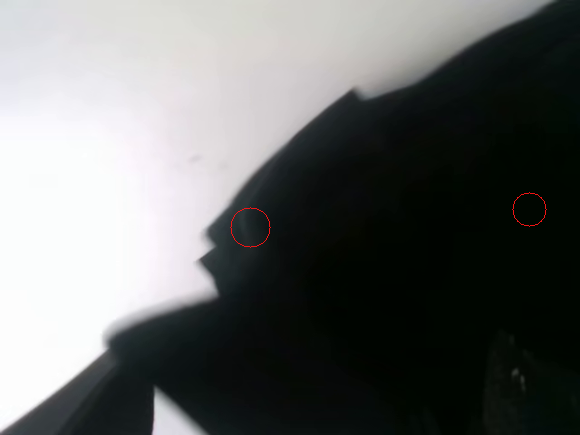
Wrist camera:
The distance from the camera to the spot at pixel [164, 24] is 15 cm.
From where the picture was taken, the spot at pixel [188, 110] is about 16 cm away.
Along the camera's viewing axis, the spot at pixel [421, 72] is 14 cm out.
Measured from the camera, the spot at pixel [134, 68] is 16 cm away.
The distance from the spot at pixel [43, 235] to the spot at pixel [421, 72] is 15 cm.
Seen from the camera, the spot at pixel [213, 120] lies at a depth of 16 cm.
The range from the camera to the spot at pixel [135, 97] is 16 cm.
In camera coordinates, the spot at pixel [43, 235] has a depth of 18 cm.
